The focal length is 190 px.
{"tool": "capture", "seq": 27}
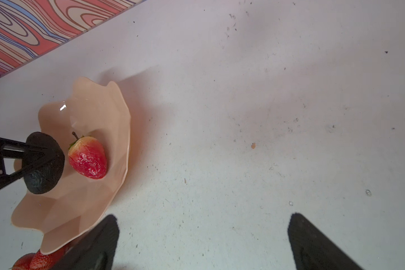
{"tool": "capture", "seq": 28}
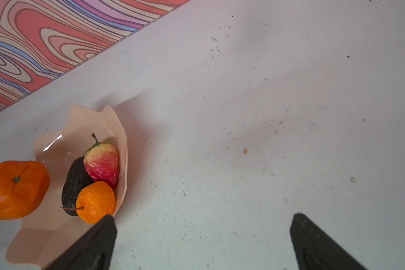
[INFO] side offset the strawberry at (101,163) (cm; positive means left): 15
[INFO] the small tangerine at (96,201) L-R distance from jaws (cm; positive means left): 15
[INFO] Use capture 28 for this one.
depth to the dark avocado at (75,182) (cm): 31
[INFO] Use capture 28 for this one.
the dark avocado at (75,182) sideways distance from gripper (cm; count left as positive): 20
